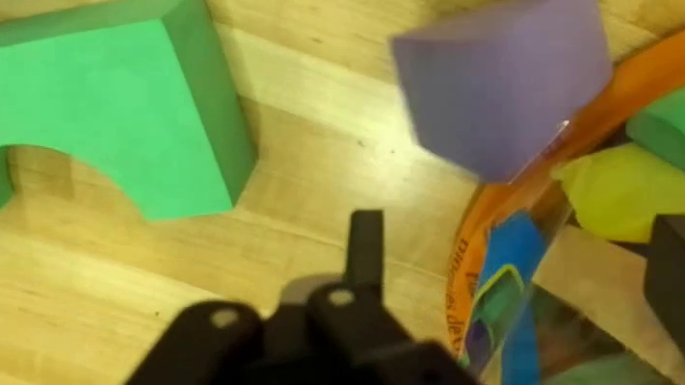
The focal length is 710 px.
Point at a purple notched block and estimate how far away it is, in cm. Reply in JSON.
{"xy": [507, 66], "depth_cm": 21.3}
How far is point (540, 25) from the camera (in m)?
0.215
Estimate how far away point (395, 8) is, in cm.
25.5
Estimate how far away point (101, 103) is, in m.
0.243
